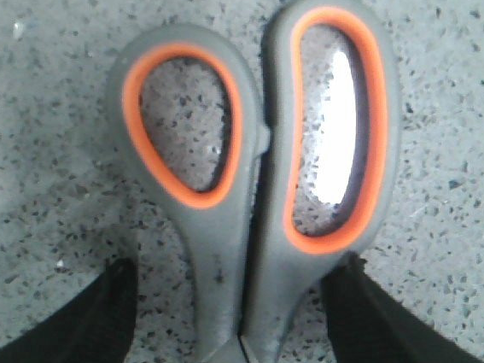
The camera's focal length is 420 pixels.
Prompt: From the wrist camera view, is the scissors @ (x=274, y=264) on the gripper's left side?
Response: No.

